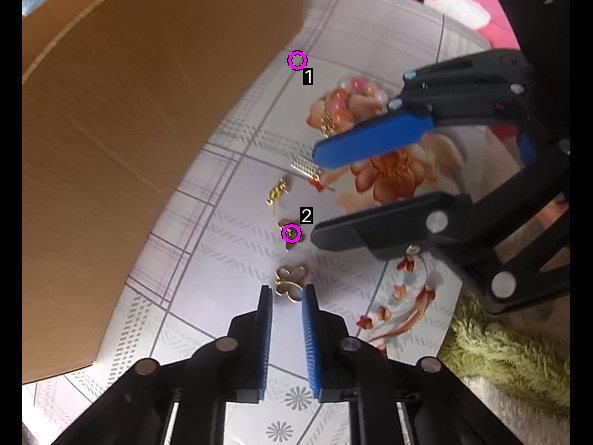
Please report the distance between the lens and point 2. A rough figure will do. Around 5 in.
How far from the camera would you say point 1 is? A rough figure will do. Depth: 7 in.
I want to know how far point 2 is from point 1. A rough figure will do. 5 in or so.
